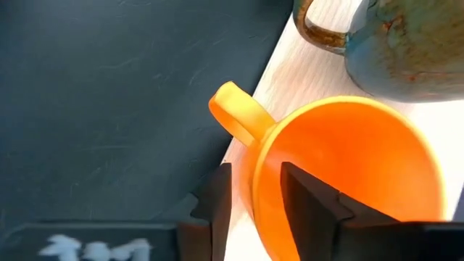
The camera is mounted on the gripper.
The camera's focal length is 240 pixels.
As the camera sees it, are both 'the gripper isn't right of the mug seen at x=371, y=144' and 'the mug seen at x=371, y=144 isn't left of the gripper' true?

yes

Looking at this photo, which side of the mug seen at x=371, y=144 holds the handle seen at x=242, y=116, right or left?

left

